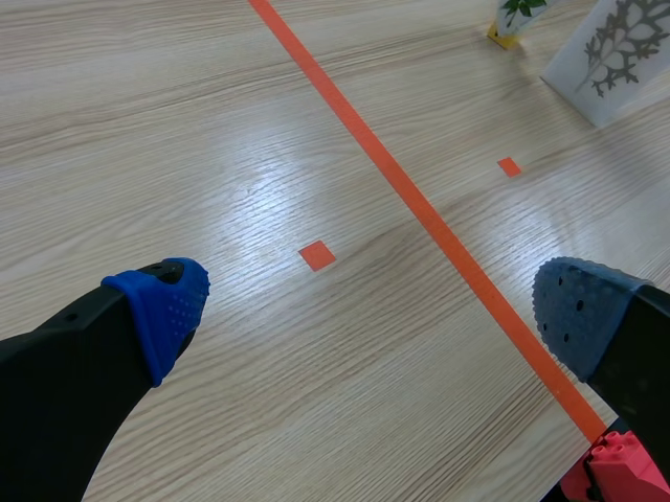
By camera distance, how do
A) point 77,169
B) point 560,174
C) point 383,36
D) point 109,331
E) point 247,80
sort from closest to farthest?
point 109,331 < point 77,169 < point 247,80 < point 560,174 < point 383,36

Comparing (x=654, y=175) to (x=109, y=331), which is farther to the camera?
(x=654, y=175)

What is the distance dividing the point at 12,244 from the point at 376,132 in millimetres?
284

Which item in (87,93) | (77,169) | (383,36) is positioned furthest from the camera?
(383,36)

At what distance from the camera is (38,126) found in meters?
0.300

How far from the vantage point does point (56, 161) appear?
0.290m

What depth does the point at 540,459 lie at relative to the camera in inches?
10.40

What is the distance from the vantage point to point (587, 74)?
1.405ft

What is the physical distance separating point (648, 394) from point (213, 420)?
21.7 cm

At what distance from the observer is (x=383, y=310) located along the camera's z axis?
0.290 metres

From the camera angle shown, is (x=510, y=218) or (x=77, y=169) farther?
(x=510, y=218)

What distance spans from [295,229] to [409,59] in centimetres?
24.5

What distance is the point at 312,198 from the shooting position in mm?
320

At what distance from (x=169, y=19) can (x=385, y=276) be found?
1.030ft

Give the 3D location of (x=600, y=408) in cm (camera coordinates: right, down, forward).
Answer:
(18.5, 10.6, 28.8)

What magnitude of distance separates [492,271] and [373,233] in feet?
0.325

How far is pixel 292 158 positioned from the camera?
0.334 meters

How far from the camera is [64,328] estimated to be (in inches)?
2.69

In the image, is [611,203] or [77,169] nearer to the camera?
[77,169]

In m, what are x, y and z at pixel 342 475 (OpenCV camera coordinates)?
(0.002, 0.126, 0.237)

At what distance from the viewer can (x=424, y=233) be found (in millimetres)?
326

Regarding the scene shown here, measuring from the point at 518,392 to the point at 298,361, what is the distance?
15.3 cm

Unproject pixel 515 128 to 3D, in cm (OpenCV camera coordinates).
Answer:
(17.6, -13.1, 40.8)
